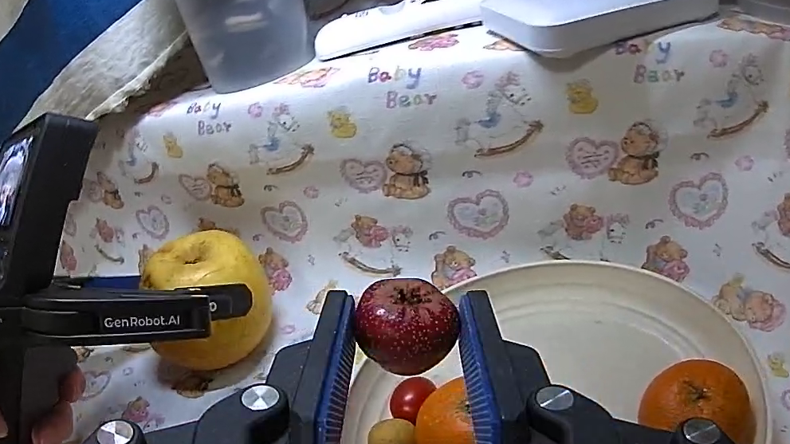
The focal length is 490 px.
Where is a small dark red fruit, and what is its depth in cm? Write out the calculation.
Position in the image: (407, 324)
Opposite edges: (362, 292), (446, 356)
Size in the image = sqrt((446 - 362)**2 + (356 - 292)**2) = 106 px
Real size ~ 2.5 cm
Distance from the camera = focal length * real size / size in the image = 490 * 2.5 / 106 = 11.6 cm
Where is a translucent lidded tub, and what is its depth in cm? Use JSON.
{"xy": [240, 8], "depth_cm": 27.6}
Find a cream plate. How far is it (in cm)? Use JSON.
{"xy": [607, 319], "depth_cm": 24.3}
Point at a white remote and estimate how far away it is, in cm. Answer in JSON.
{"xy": [399, 24], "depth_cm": 29.7}
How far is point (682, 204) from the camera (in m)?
0.248
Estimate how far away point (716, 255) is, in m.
0.244
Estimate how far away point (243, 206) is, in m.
0.331
